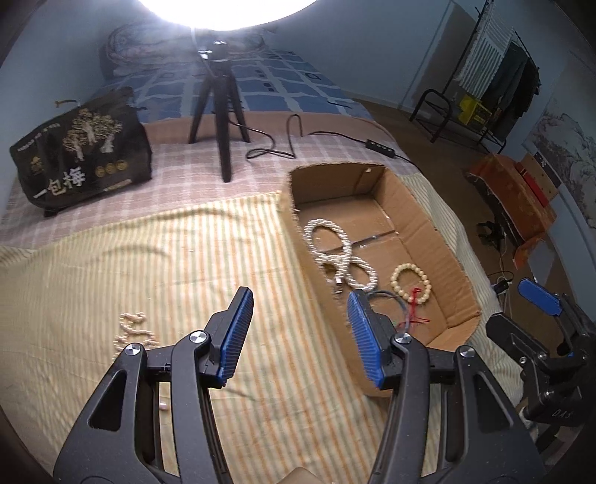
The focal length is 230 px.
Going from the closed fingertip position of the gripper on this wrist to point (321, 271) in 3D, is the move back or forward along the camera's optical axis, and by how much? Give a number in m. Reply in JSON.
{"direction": "forward", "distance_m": 0.063}

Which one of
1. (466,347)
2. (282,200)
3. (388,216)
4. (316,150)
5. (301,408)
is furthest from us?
(316,150)

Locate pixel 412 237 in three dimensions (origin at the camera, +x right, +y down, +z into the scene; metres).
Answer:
(0.162, 0.003, 0.298)

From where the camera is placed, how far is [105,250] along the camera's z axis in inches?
8.22

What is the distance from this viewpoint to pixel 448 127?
1.819 meters

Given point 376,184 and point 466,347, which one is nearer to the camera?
point 466,347

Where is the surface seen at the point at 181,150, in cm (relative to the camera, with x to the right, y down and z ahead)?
(-20.3, -14.7, 34.0)

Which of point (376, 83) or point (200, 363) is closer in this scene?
point (200, 363)

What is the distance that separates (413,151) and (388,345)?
1531mm

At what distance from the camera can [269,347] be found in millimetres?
203

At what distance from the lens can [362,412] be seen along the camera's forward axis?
17.7 centimetres

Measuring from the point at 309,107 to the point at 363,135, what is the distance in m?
0.180

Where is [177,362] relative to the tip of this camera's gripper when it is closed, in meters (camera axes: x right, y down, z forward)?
(-0.041, 0.008, -0.069)

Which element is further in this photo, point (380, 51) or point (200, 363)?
point (380, 51)

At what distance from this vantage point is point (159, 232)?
0.243 meters

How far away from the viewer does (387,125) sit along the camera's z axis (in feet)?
4.738

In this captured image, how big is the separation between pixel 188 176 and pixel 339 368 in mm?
323

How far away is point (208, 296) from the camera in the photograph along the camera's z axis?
218 mm

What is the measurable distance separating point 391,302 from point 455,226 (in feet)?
0.795

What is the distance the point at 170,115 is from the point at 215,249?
39.3cm

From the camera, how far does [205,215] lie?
26.9 centimetres

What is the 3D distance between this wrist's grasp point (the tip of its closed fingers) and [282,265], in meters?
0.129

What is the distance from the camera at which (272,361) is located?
19.6cm

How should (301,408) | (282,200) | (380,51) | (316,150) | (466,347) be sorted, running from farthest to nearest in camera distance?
(380,51) > (316,150) > (282,200) > (301,408) > (466,347)

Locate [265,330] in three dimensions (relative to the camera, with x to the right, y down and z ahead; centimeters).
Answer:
(-3.3, 9.4, 21.3)

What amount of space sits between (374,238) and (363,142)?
272mm

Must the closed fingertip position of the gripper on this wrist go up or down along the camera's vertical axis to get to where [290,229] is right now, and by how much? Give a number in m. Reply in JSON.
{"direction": "up", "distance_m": 0.042}
